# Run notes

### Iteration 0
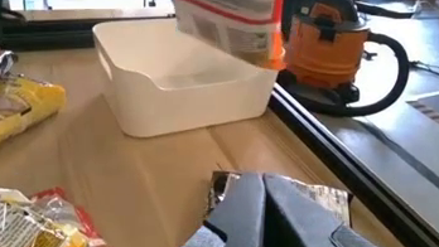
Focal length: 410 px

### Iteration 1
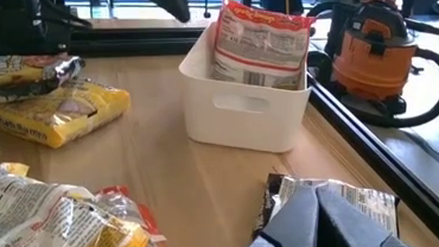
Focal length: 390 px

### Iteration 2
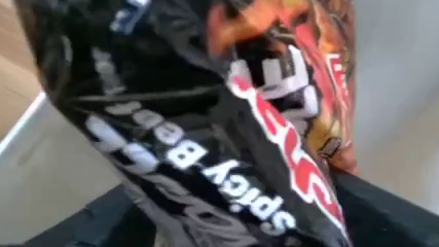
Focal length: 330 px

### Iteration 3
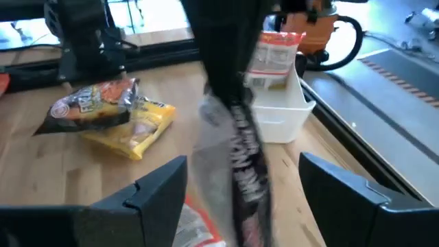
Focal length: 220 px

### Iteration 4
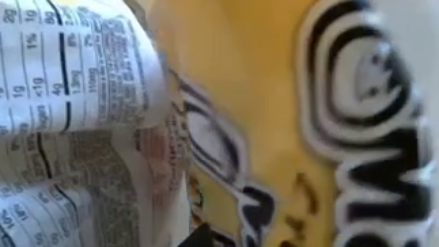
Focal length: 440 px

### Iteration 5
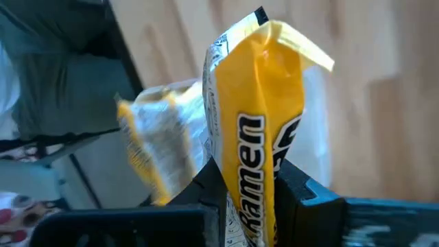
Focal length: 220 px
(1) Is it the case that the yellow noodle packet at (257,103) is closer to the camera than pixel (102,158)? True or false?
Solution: true
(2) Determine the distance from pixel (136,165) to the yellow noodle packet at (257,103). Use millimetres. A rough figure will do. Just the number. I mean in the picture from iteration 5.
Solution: 218
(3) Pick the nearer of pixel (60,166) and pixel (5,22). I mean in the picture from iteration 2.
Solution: pixel (5,22)
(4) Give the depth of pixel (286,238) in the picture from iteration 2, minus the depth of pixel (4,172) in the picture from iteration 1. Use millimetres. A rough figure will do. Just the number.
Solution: -193
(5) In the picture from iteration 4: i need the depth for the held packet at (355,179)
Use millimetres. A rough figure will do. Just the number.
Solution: 55
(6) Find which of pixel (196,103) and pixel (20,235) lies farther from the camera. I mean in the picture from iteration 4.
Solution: pixel (20,235)
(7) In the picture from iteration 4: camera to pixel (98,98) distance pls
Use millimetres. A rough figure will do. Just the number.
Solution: 110
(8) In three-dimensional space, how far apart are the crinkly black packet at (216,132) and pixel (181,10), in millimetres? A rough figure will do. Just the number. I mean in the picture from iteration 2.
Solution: 22
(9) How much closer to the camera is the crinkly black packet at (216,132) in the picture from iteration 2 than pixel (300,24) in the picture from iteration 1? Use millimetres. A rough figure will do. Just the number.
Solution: 438
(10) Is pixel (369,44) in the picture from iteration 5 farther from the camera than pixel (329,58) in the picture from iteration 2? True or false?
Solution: true
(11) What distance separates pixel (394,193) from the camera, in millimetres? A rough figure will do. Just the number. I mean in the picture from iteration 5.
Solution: 274
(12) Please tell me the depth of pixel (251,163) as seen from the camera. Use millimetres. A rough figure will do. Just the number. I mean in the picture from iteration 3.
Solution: 118
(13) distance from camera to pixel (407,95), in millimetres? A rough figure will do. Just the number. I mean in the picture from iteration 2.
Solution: 154
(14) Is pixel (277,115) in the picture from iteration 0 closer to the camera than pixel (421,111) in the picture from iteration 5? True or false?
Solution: false
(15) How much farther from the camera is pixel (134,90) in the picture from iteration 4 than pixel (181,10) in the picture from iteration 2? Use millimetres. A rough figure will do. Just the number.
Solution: 59
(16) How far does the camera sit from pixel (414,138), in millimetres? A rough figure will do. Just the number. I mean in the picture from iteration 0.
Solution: 2138
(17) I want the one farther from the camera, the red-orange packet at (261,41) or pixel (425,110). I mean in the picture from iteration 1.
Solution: pixel (425,110)
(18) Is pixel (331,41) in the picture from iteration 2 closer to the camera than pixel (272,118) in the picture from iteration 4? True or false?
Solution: false
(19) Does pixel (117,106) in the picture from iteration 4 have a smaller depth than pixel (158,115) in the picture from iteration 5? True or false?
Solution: true
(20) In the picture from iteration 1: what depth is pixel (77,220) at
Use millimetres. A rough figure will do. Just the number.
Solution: 232
